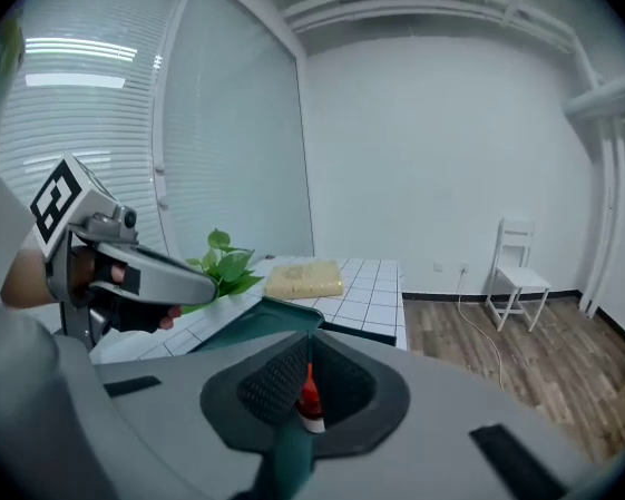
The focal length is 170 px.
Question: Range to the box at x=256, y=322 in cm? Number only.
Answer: 27.4

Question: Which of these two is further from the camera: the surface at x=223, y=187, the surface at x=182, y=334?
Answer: surface at x=223, y=187

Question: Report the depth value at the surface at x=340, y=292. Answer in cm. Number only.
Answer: 45.3

